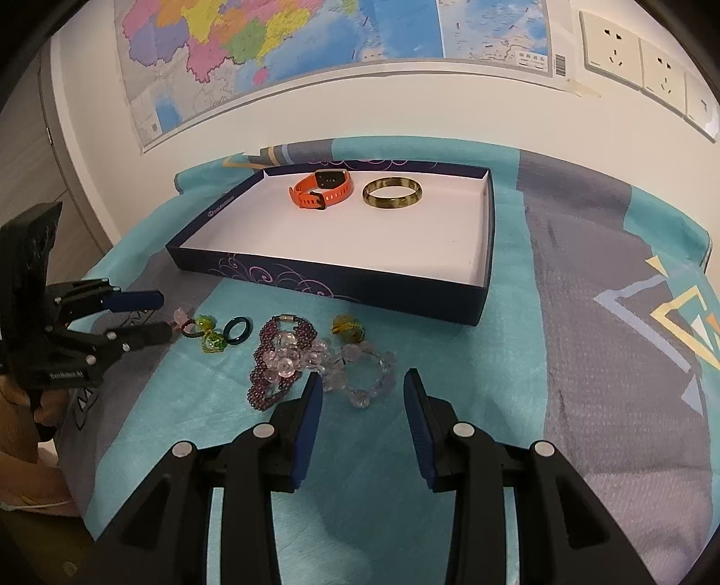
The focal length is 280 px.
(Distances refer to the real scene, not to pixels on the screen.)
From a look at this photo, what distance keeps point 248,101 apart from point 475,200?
40.1 centimetres

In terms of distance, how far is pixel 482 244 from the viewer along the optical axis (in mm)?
200

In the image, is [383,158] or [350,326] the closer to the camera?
[350,326]

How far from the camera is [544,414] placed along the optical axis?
0.363 ft

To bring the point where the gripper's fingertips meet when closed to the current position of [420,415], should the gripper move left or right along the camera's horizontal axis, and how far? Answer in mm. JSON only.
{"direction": "right", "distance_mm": 19}

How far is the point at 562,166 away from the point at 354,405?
0.35 metres

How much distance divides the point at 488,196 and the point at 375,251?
122 millimetres

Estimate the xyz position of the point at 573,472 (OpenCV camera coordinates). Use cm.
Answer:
(5.9, 4.5, 5.0)

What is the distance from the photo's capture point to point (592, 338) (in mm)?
131

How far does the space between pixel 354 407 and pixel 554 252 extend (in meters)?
0.20

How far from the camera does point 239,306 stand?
198 mm

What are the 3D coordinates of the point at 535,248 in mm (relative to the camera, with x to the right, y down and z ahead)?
(145, -53, 193)

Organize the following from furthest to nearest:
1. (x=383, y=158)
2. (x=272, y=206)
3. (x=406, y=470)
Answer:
(x=383, y=158) → (x=272, y=206) → (x=406, y=470)

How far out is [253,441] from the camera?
0.07 metres

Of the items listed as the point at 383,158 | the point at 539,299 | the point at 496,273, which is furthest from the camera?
the point at 383,158

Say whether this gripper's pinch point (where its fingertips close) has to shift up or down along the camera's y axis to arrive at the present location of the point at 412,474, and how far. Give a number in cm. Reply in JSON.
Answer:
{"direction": "down", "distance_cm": 3.6}

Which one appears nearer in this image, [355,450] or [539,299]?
[355,450]

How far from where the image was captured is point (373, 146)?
32.4 cm

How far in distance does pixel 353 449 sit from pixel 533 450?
83mm

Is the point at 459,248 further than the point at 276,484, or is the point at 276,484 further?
the point at 459,248

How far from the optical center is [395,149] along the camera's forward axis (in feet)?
1.03

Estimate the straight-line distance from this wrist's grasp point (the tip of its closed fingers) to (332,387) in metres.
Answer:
0.02

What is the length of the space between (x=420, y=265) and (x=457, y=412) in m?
0.11

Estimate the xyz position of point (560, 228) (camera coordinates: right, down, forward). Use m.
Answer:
(0.189, -0.079, 0.205)

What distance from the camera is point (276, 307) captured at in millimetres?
191

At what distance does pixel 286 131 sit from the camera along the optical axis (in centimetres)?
36.4

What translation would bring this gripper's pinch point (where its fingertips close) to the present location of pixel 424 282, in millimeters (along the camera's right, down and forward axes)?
(32, -52, 14)
